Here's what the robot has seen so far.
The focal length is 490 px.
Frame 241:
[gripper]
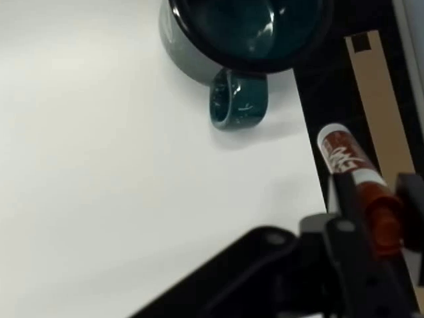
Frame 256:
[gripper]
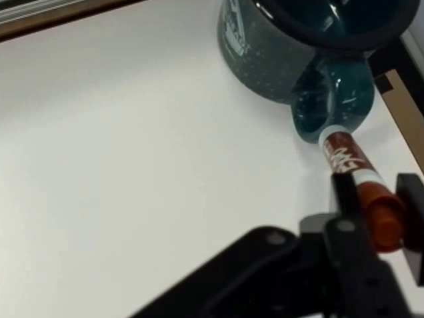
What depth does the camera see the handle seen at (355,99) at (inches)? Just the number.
9.7
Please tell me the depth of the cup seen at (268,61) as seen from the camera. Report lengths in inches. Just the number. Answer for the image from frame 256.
10.6
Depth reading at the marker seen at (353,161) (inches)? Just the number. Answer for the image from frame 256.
7.1
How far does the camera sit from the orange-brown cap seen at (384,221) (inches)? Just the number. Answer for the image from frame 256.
5.6
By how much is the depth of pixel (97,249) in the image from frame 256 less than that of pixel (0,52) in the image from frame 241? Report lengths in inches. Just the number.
2.6
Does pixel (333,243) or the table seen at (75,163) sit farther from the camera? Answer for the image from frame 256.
table seen at (75,163)
